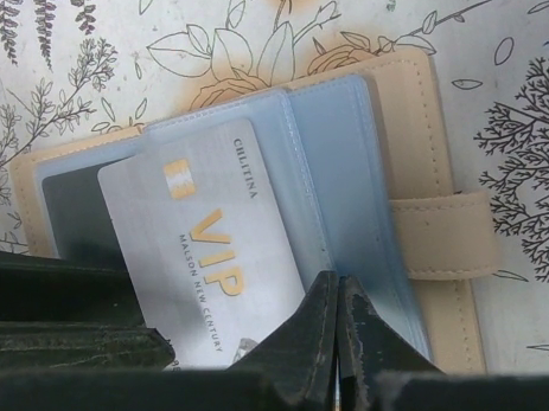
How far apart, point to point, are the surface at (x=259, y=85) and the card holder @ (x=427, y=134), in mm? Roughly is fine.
about 56 mm
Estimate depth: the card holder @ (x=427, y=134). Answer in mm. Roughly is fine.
about 137 mm
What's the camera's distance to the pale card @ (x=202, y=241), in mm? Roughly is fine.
about 161 mm
